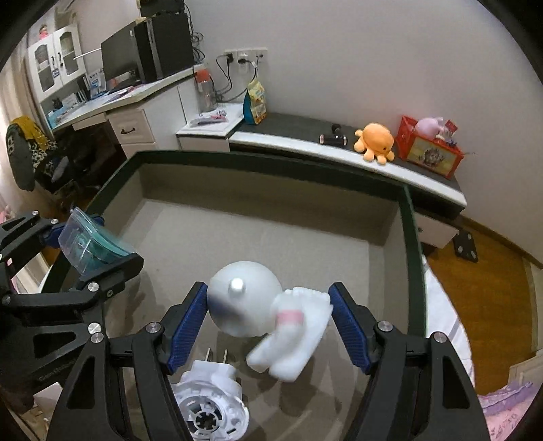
For the spot at (308, 137) versus the spot at (102, 258), closer to the camera is the spot at (102, 258).
The Euclidean distance from the spot at (129, 167) to the spot at (392, 339) measures 26.0 cm.
In the real scene, the spot at (206, 350) and the spot at (279, 257) are separated by 9.4 cm, point to point.
